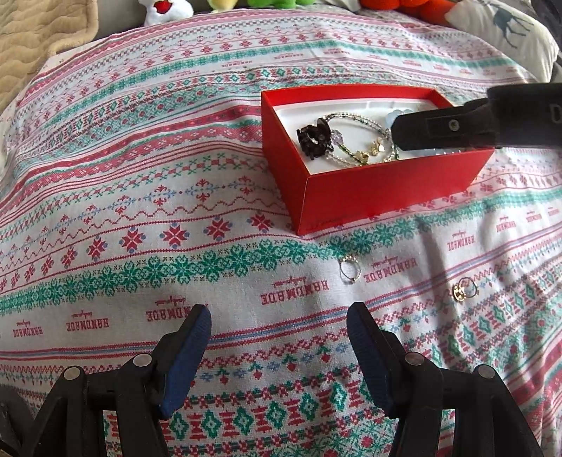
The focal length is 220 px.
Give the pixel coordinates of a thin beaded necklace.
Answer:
[355,135]

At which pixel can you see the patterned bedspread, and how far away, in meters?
(141, 196), 0.158 meters

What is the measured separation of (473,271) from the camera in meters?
0.15

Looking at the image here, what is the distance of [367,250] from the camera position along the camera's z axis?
6.30 inches

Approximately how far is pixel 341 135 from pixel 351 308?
0.12m

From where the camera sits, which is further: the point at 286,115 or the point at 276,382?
the point at 286,115

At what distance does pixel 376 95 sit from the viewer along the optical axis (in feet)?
0.62

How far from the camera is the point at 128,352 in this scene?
0.388ft

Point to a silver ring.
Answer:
(350, 270)

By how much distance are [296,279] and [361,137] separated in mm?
111

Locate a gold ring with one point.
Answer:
(467, 286)

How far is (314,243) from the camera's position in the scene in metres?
0.16

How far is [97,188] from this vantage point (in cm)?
16.2

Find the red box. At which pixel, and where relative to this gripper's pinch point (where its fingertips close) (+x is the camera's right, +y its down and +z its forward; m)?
[369,196], offset (0.055, -0.059, 0.021)

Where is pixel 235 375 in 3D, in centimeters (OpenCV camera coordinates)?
(-2.4, 7.3, 11.8)

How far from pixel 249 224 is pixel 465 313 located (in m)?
0.16

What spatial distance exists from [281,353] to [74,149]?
0.934 ft

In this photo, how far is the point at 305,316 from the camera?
136 mm

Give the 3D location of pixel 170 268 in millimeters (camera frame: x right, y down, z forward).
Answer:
(-64, 19, 138)

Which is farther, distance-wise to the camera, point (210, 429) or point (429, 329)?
point (429, 329)

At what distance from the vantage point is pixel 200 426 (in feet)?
0.34

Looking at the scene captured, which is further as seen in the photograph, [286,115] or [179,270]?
[286,115]
